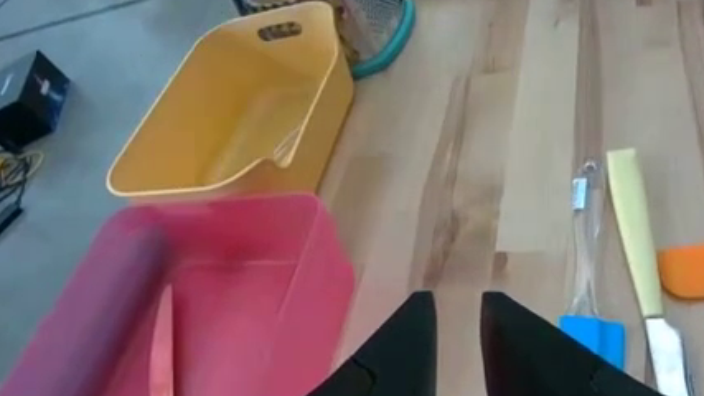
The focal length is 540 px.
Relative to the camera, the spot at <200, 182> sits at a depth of 19 inches.
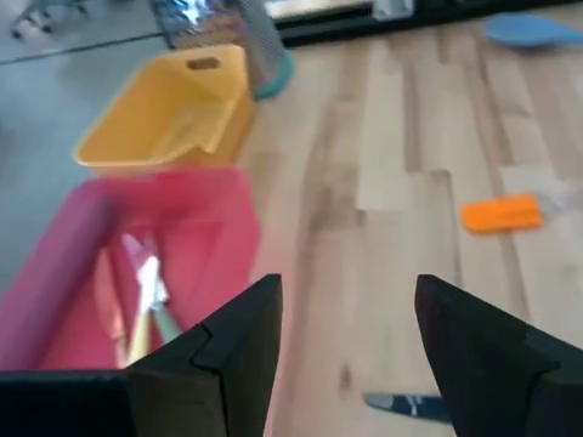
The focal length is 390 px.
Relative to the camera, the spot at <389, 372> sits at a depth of 11 inches.
